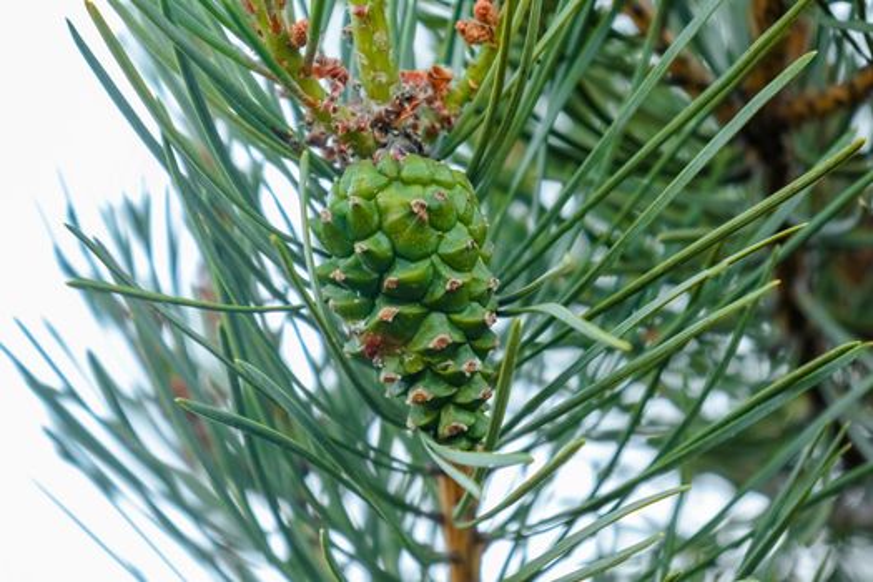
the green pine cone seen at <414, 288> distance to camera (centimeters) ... 29.8
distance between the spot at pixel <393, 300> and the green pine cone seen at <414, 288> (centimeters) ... 0.5
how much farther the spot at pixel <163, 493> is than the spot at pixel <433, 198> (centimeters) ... 7.8
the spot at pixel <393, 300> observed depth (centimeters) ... 30.1
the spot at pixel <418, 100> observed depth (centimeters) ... 30.9
